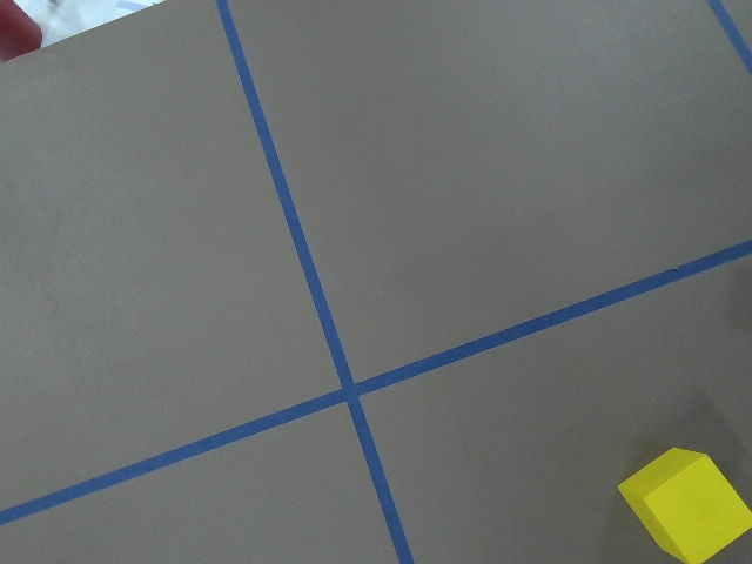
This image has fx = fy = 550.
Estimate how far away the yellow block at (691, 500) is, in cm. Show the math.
Physical size: about 6.1 cm
Edges: (650, 531), (724, 477)
Size in pixels = sqrt((724 - 650)^2 + (531 - 477)^2) = 92 px
Distance from the camera = focal length * physical size / size in pixels = 550 * 6.1 / 92 = 36.5 cm
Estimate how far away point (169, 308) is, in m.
0.452
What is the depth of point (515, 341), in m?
0.422
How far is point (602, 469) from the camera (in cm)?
39.8
